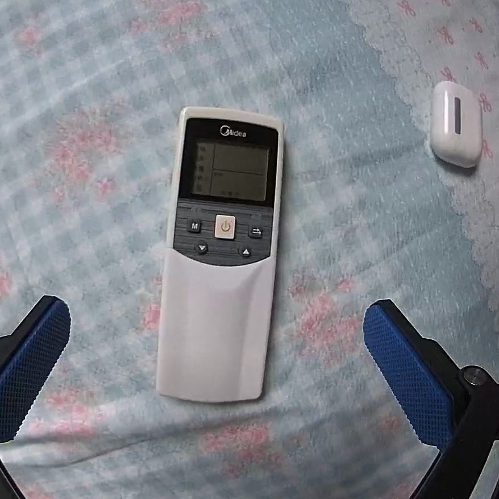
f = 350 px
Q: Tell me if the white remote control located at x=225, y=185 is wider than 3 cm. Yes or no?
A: Yes.
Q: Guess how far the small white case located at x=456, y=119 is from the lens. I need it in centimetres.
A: 18.9 cm.
